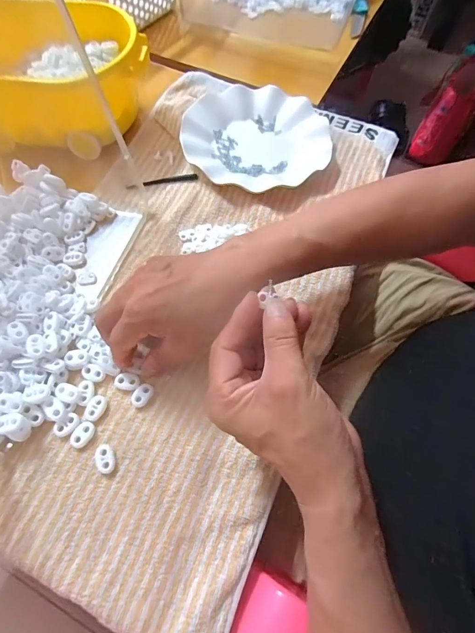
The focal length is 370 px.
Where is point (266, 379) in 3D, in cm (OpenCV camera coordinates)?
(1.7, 3.9, 23.2)

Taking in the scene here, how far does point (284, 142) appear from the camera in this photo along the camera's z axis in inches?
18.86

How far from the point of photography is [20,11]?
17.31 inches

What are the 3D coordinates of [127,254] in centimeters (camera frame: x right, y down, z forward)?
(-12.2, -6.8, 39.5)

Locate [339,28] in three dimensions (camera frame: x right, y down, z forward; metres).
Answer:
(0.172, -0.490, 0.627)

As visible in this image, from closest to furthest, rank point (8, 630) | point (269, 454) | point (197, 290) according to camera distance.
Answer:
point (269, 454) < point (197, 290) < point (8, 630)

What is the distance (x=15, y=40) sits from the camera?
45.6 cm

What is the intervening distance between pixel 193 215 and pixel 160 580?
34.6cm

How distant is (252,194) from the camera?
1.393ft

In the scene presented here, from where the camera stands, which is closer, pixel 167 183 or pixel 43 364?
pixel 43 364

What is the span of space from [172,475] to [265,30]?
0.694 m

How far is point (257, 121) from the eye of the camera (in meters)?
0.495

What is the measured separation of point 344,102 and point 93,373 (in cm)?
126.9

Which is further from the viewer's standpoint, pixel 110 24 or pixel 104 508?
pixel 110 24

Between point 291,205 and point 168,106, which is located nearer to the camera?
point 291,205

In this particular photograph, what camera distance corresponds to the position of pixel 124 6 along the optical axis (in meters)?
0.536

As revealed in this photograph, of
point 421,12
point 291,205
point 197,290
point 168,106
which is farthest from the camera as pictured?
point 421,12

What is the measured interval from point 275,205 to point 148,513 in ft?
1.101

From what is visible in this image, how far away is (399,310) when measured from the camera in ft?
1.474

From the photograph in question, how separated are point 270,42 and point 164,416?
2.012 ft

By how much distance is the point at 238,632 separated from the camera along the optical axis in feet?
0.887

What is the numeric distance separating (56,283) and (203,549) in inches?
10.69

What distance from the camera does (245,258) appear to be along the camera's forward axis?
29.1cm
